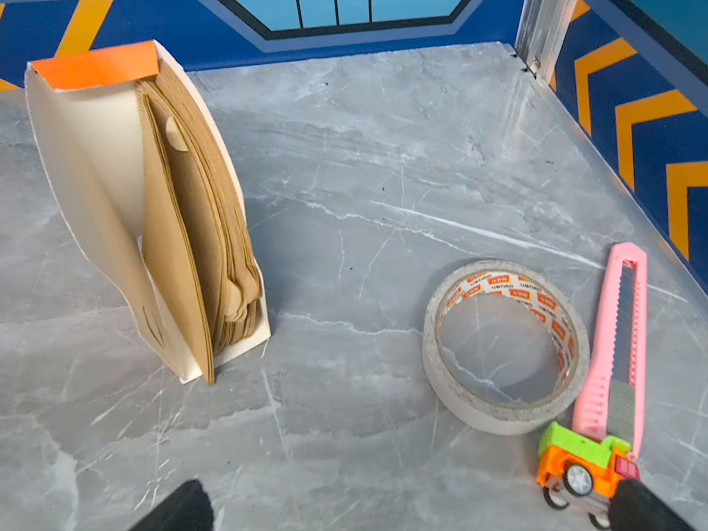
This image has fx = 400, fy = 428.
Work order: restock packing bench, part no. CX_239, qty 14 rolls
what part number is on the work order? CX_239
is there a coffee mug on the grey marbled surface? no
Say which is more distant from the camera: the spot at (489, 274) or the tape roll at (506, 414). The spot at (489, 274)
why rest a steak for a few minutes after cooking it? so it keeps more of its juices when cut
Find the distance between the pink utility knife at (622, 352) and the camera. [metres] 0.209 m
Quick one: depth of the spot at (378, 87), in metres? 0.391 m
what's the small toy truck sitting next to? the bottom end of the pink cutter
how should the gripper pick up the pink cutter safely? grip the plastic handle, keep clear of the blade
